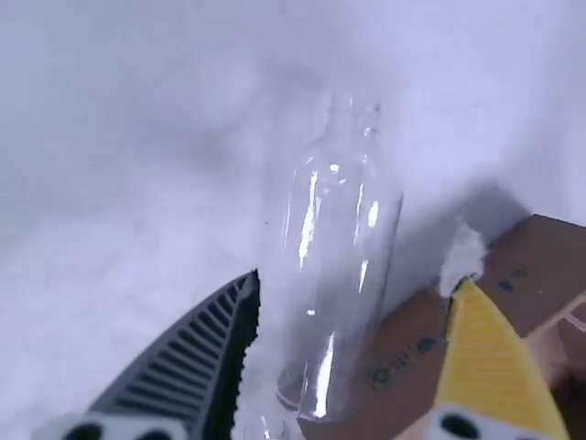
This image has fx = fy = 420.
Query: closer to camera: the surface at column 185, row 221 or the surface at column 269, row 335?
Result: the surface at column 185, row 221
Query: i need the depth for the surface at column 404, row 386
Result: 16.4cm
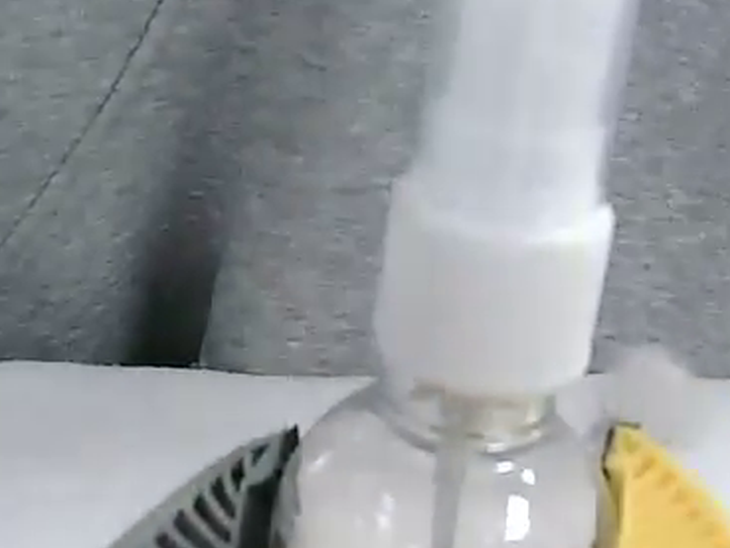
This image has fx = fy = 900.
Query: i need the depth for the surface at column 163, row 541
Result: 9.4cm
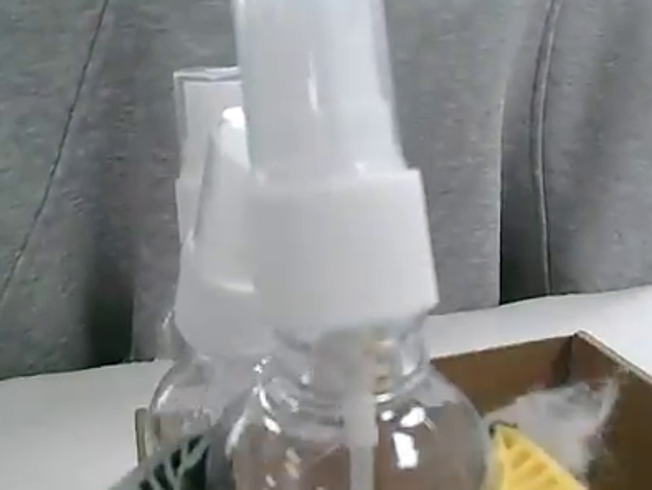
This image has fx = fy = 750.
Query: i need the depth for the surface at column 73, row 322
Result: 38.8cm
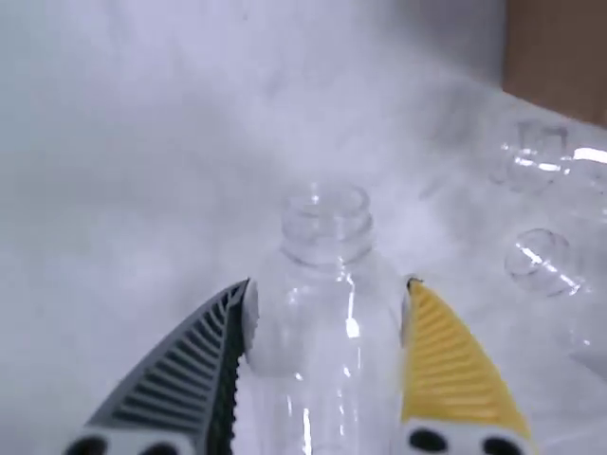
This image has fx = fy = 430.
Query: i need the depth for the surface at column 506, row 201
Result: 14.8cm
